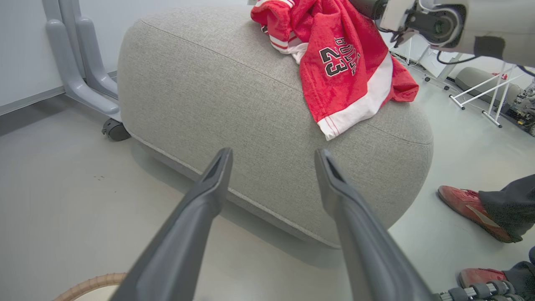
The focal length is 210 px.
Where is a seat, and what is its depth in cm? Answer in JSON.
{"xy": [217, 91], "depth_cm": 28.7}
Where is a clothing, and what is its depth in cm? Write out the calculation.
Location: (346, 75)
Opposite edges: (299, 73), (375, 26)
Size in the image = sqrt((375 - 299)**2 + (73 - 26)**2) = 89 px
Real size ~ 12.1 cm
Depth = focal length * real size / size in the image = 210 * 12.1 / 89 = 28.6 cm
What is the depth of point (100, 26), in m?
0.522
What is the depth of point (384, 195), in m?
0.282
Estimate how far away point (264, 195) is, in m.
0.343
